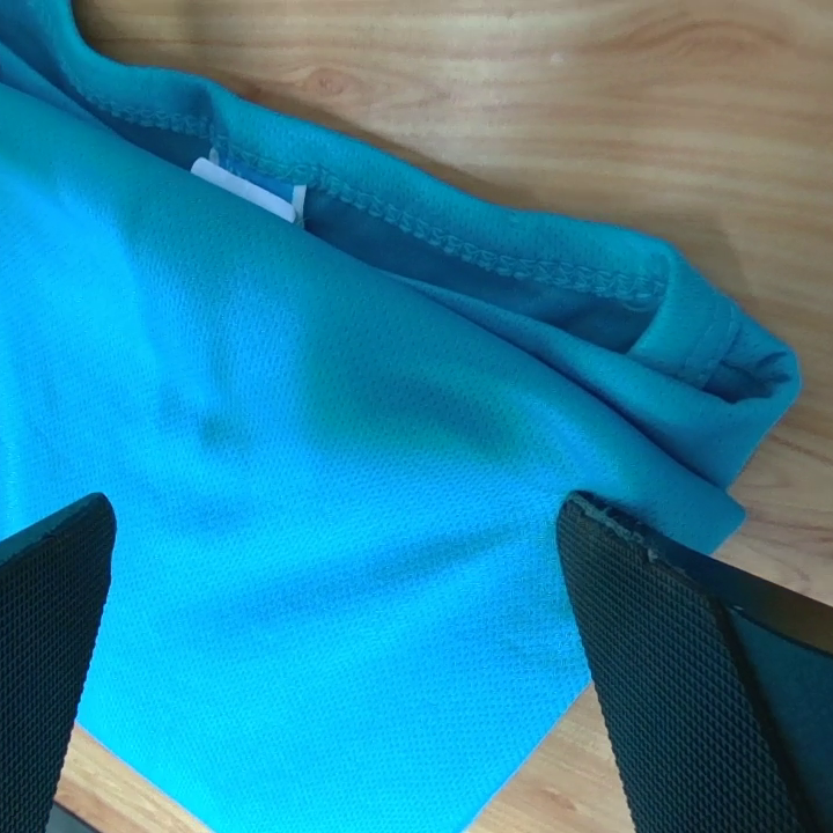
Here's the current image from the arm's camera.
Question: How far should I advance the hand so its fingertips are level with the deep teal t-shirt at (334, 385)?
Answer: 1.4 cm

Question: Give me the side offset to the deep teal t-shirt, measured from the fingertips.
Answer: Left 0.1 cm

